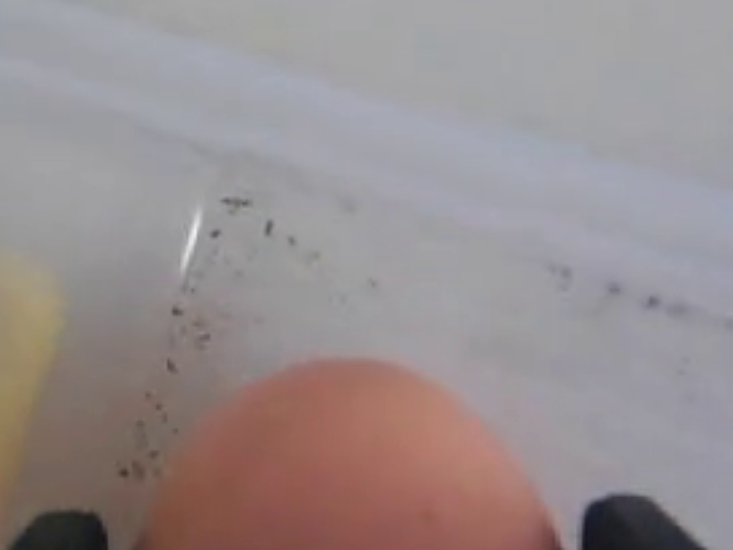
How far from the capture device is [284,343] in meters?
0.16

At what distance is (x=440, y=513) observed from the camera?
3.82 inches

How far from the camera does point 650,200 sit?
0.15 meters

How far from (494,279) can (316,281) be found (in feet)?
0.07

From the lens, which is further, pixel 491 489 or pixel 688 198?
pixel 688 198

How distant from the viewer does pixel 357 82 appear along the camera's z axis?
0.15 m

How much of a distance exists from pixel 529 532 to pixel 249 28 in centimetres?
7.8

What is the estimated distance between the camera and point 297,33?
0.513 feet

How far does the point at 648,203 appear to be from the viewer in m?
0.15

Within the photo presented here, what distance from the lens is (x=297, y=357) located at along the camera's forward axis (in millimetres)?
156

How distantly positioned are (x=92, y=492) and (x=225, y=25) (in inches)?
2.30

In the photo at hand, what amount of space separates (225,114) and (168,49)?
0.035 feet

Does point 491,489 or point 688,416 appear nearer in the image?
point 491,489

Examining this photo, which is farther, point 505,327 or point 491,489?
point 505,327

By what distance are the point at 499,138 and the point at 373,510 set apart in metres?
0.07

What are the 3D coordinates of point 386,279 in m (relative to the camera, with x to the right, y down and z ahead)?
(0.002, 0.000, 0.154)

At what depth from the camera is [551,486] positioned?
0.15 m

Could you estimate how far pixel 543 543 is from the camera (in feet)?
0.34

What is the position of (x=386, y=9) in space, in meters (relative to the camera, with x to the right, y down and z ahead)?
(0.002, -0.031, 0.154)

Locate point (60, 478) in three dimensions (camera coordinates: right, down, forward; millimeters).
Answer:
(-37, 25, 161)

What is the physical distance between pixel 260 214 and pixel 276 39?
0.02 meters
